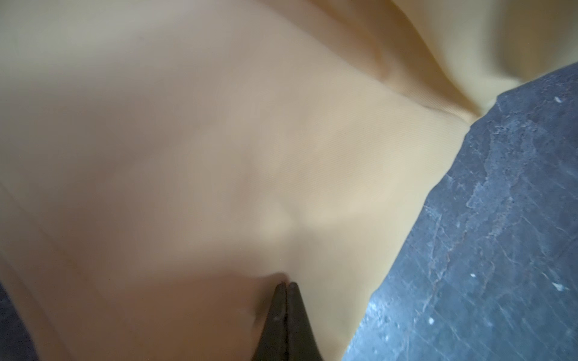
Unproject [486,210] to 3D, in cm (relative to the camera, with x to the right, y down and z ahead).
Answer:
(13.1, 1.9, 13.4)

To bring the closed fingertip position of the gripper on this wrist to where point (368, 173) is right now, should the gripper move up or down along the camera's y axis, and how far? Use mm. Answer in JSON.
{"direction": "up", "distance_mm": 53}

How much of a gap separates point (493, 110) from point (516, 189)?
0.187 ft

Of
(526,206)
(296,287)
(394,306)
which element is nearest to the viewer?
(296,287)

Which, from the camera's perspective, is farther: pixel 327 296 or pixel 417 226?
pixel 417 226

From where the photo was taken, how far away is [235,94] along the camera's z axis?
3.91 inches

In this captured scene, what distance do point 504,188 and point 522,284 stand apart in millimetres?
57

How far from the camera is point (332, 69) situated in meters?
0.10

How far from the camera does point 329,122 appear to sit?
0.333ft

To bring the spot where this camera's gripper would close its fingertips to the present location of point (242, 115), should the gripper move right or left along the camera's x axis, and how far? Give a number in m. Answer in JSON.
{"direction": "left", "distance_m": 0.021}

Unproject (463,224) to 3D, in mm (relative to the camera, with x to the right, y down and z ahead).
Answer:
(112, 27, 129)

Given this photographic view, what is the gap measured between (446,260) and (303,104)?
12.1 cm

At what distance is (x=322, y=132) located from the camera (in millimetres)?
101

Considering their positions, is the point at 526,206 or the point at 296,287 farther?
the point at 526,206

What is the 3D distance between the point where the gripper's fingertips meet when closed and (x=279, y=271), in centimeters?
1.0

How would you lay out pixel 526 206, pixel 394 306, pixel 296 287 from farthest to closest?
pixel 526 206 > pixel 394 306 > pixel 296 287

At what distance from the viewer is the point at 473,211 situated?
13.2cm

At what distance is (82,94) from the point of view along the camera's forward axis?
9.1 centimetres

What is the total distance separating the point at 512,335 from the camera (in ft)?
0.39

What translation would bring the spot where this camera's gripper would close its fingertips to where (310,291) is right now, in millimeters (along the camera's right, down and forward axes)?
(11, 0, 3)

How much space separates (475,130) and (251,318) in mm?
186

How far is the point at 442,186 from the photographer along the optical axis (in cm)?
13.2

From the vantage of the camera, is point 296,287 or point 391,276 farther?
point 391,276

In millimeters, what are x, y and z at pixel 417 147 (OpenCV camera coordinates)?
(73, -16, 113)

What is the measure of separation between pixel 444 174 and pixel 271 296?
0.13 metres

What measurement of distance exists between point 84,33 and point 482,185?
0.783 feet

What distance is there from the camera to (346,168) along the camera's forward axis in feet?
0.34
